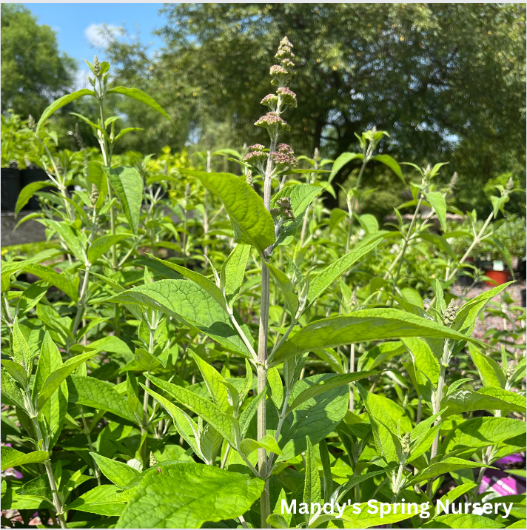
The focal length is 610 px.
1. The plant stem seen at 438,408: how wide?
0.6 centimeters
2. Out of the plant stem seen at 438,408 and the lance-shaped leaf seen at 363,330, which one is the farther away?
the plant stem
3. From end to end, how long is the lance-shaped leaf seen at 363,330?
14.3 centimeters
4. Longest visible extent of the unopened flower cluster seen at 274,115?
12.1 centimeters
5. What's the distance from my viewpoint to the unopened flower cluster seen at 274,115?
51.8 centimeters
